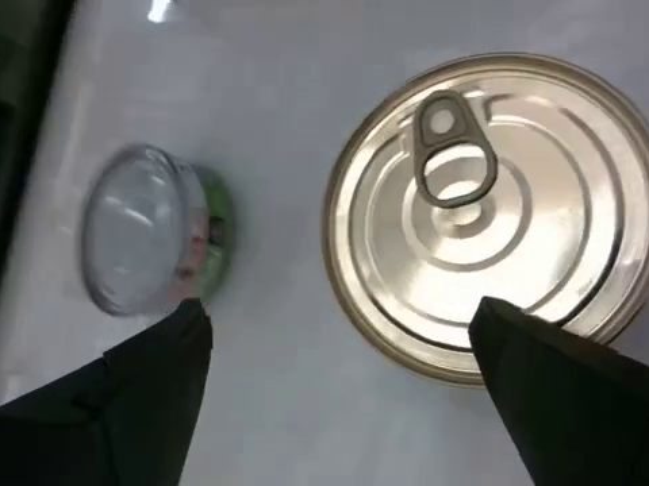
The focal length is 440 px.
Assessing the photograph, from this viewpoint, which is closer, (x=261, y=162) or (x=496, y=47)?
(x=496, y=47)

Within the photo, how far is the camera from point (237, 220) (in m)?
0.20

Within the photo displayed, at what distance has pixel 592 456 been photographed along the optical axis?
0.07m

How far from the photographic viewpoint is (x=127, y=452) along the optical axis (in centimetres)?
6.4

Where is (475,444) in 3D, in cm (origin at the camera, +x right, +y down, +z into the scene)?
(4.9, 6.5, 14.3)

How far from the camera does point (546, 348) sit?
0.08 meters

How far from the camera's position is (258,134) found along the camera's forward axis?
202 millimetres

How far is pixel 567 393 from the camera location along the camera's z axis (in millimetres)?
75

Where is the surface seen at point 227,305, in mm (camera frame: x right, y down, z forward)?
(-45, 29, 202)

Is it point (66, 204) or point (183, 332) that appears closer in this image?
point (183, 332)

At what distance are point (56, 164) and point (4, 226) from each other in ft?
0.28

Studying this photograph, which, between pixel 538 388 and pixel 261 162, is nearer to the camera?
pixel 538 388

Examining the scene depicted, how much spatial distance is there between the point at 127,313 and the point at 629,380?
18.0 cm

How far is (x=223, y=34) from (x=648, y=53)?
17.7 centimetres

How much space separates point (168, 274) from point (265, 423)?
0.251 feet

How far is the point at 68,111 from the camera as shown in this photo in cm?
29.1

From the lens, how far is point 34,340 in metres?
0.29

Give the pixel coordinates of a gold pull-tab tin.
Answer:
[500, 203]
